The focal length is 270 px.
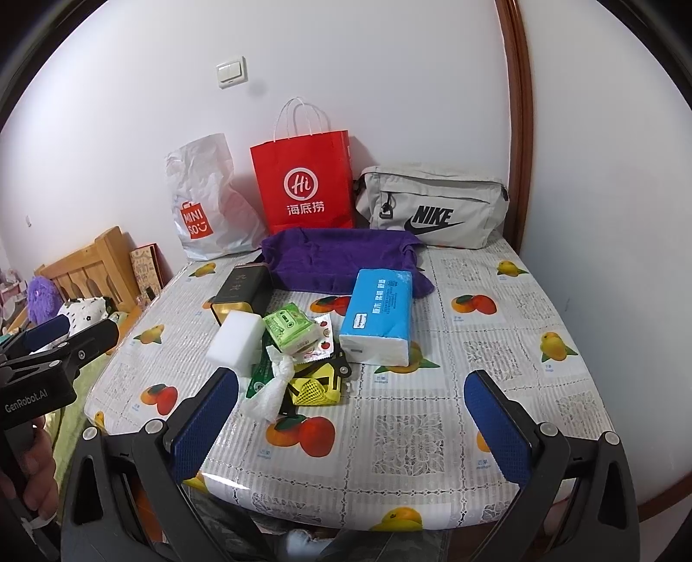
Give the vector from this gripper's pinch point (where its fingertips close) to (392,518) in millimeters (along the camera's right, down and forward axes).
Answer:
(40, 185, 62)

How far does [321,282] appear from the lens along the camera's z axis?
491 millimetres

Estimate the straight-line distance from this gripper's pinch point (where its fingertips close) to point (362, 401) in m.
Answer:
0.206

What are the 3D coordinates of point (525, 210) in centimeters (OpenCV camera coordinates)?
(53.0, -25.5, 65.8)

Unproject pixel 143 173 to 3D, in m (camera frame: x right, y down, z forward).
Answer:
(-0.750, -0.436, 0.667)

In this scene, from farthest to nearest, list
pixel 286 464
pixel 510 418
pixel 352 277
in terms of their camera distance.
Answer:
pixel 352 277, pixel 286 464, pixel 510 418

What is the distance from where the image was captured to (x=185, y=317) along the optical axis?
480 millimetres

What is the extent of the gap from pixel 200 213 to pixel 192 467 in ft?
2.116

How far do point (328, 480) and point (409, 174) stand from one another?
0.592 m

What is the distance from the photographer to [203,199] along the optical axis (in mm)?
542

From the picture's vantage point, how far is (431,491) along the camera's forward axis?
0.208m

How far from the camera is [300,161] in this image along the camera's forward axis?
57.1 centimetres

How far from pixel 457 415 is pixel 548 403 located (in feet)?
0.440

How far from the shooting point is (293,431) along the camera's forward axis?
283 mm

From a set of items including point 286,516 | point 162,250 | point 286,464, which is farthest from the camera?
point 162,250

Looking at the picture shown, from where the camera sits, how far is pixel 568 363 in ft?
0.971

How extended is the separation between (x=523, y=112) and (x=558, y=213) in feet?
1.009

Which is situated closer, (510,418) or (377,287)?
(510,418)

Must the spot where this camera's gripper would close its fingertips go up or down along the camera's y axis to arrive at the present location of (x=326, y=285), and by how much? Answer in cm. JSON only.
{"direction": "up", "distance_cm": 5.1}

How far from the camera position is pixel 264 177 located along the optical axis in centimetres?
59.8

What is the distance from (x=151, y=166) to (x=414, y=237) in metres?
0.907

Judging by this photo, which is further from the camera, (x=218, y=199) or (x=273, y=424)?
(x=218, y=199)

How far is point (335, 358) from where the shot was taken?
13.31 inches

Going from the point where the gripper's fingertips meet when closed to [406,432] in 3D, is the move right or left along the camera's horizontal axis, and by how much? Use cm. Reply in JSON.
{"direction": "right", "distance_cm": 6.1}

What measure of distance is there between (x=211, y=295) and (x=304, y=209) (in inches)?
12.25

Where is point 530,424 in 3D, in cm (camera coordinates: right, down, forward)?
(5.8, 4.2, 6.4)
